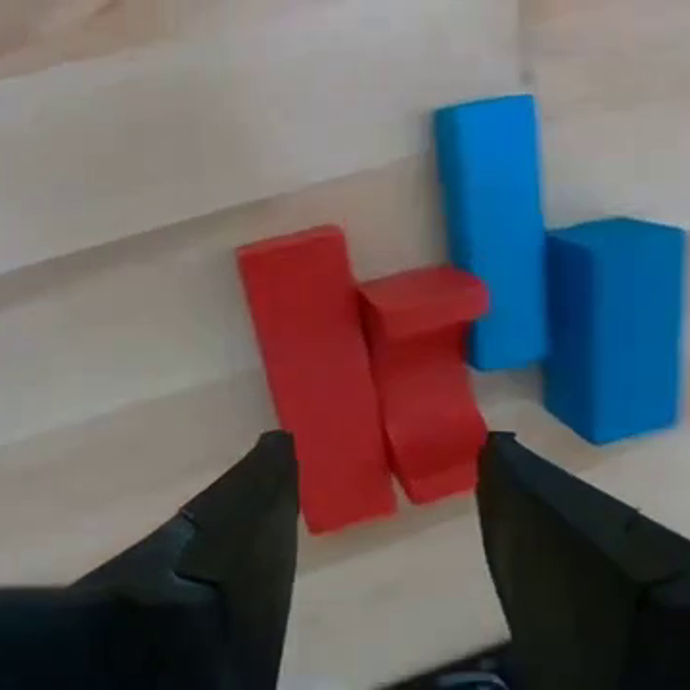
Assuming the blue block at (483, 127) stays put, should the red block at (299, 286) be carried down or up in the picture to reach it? up
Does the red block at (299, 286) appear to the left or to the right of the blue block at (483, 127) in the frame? left
